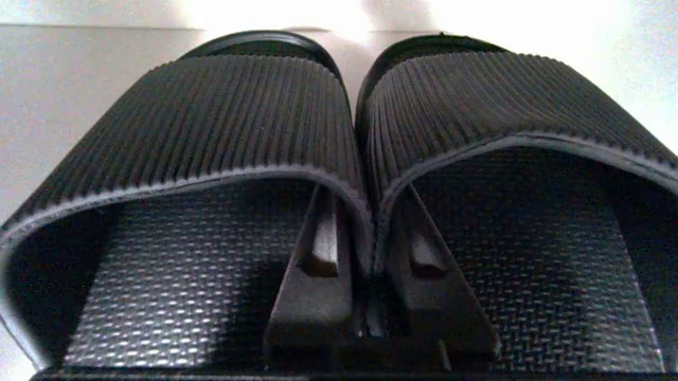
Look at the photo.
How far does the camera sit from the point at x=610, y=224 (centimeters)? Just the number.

15.1

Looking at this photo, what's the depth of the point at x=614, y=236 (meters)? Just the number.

0.149

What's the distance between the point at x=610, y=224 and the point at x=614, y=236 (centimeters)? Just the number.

0.5

